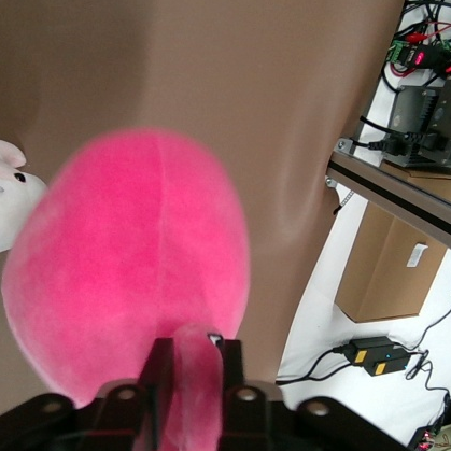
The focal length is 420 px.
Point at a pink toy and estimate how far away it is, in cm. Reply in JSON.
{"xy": [129, 256], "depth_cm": 18.4}
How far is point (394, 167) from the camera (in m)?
0.702
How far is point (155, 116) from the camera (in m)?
0.532
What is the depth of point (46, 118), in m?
0.486
